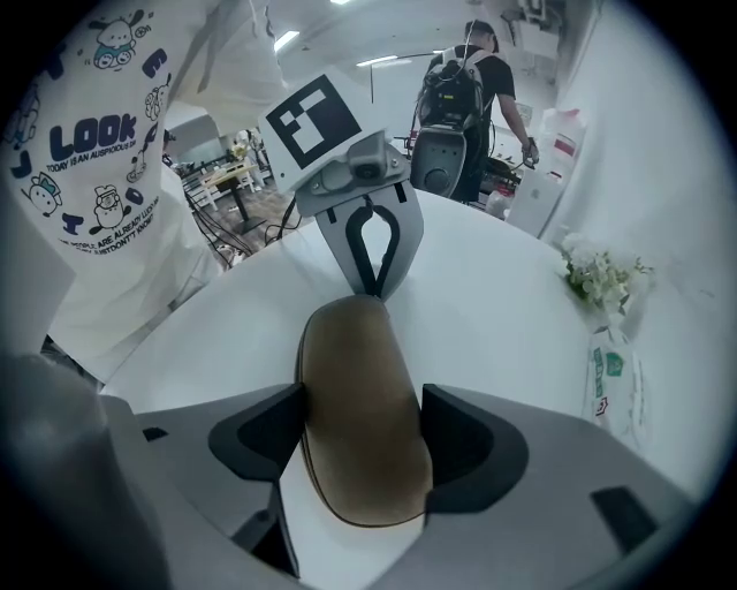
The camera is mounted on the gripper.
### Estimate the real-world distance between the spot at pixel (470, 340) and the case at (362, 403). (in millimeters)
138 millimeters

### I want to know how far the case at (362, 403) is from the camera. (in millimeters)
75 millimeters

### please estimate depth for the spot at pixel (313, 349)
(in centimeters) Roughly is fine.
10 centimeters

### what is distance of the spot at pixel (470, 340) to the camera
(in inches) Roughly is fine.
6 inches

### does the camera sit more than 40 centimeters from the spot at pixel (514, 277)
nope

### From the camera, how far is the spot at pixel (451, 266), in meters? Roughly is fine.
0.23 meters

